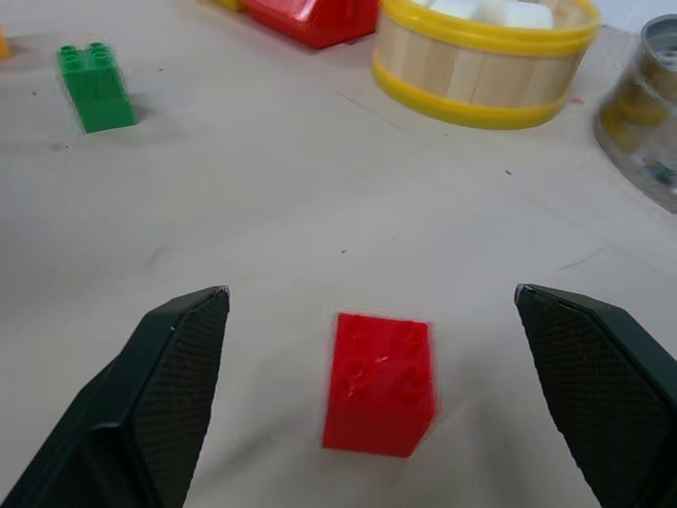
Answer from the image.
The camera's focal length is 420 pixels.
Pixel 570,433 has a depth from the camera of 79 millimetres.
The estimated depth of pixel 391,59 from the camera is 329 millimetres.
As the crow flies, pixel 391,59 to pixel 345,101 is 53 millimetres.
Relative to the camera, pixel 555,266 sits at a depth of 206 millimetres.
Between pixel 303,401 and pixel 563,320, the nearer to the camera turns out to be pixel 563,320.
